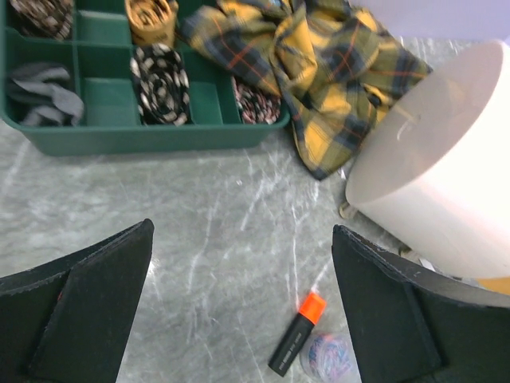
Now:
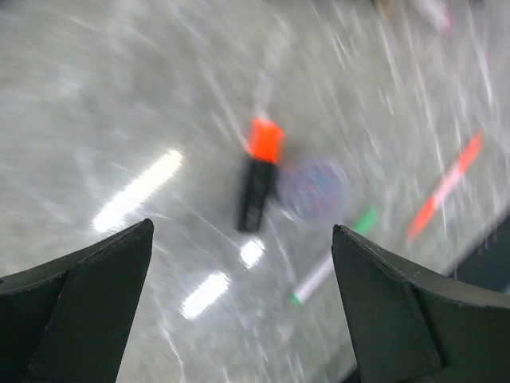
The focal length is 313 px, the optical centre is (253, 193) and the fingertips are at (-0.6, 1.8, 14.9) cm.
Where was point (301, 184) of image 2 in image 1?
[326, 351]
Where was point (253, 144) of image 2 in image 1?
[303, 303]
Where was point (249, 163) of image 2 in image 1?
[295, 315]
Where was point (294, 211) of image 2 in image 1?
[315, 375]
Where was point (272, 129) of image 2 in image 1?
[321, 301]
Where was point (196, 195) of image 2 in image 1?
[252, 323]
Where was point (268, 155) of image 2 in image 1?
[312, 317]
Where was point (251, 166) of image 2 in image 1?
[295, 317]
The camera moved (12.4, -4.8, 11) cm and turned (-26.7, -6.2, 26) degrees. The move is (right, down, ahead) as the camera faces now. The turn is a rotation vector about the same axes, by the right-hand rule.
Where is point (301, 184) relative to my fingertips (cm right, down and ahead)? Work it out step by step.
Match in image 1: (326, 351)
Lens distortion: small
Corrected for the turn = (326, 351) rotated by (26.7, 6.2, -26) degrees = (382, 149)
Shift in x = 382 - 301 = 81 px
Pixels from centre = 382 - 253 = 129 px
Depth = (focal length × move right - pixels from centre × move ahead) / shift = (313 × 12.4 - 129 × 11) / 81 = (3881.2 - 1419) / 81 = 2462.2 / 81 = 30.4 cm
Right of the camera = (x - centre x) × depth / focal length = (301 - 253) × 30.4 / 313 = 4.7 cm
Down from the camera = (y - centre y) × depth / focal length = (184 - 193) × 30.4 / 313 = -0.9 cm
Offset = (right, down, depth) - fingertips = (4.7, -0.9, 30.4) - (-0.6, 1.8, 14.9) = (5.3, -2.7, 15.5) cm
Would the fingertips close on that exact spot? no
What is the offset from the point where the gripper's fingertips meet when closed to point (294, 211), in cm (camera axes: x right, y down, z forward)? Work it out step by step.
Match in image 1: (315, 375)
Lens distortion: small
Corrected for the turn = (315, 375) rotated by (26.7, 6.2, -26) degrees = (378, 172)
Shift in x = 378 - 294 = 84 px
Pixels from centre = 378 - 253 = 125 px
Depth = (focal length × move right - pixels from centre × move ahead) / shift = (313 × 12.4 - 125 × 11) / 84 = (3881.2 - 1375) / 84 = 2506.2 / 84 = 29.8 cm
Right of the camera = (x - centre x) × depth / focal length = (294 - 253) × 29.8 / 313 = 3.9 cm
Down from the camera = (y - centre y) × depth / focal length = (211 - 193) × 29.8 / 313 = 1.7 cm
Offset = (right, down, depth) - fingertips = (3.9, 1.7, 29.8) - (-0.6, 1.8, 14.9) = (4.5, -0.1, 14.9) cm
Would the fingertips close on that exact spot? no
